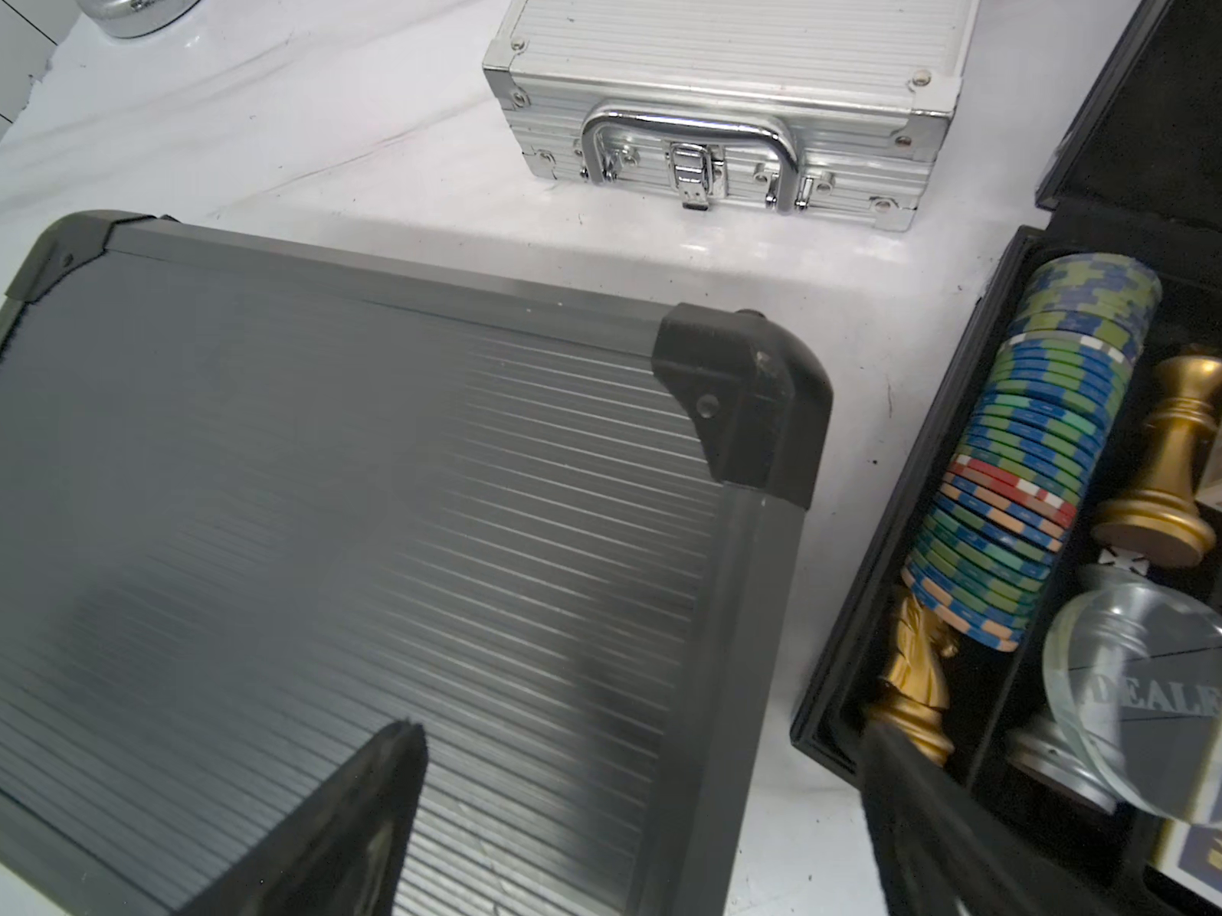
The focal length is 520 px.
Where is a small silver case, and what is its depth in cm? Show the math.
Pixel: (730, 80)
Opposite edges: (504, 116), (953, 116)
Span in pixels = 953 - 504 = 449 px
Physical span ≈ 20.4 cm
Depth = focal length × physical span / span in pixels = 520 × 20.4 / 449 = 23.6 cm
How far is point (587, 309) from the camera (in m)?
0.16
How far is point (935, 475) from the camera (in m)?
0.20
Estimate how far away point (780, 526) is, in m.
0.13
